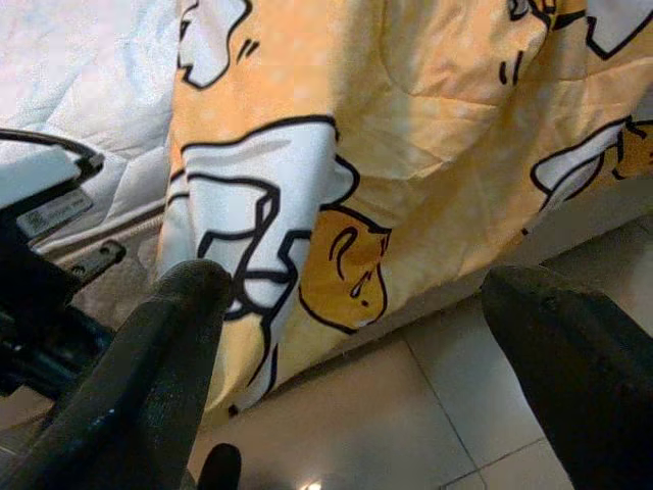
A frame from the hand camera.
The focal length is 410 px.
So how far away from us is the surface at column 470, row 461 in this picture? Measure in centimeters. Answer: 66cm
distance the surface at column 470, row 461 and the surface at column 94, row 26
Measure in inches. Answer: 31in
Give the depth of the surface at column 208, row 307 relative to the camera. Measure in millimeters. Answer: 87mm
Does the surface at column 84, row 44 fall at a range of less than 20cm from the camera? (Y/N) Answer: N
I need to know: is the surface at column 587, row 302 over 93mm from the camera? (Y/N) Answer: N
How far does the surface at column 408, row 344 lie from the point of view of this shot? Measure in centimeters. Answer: 78cm
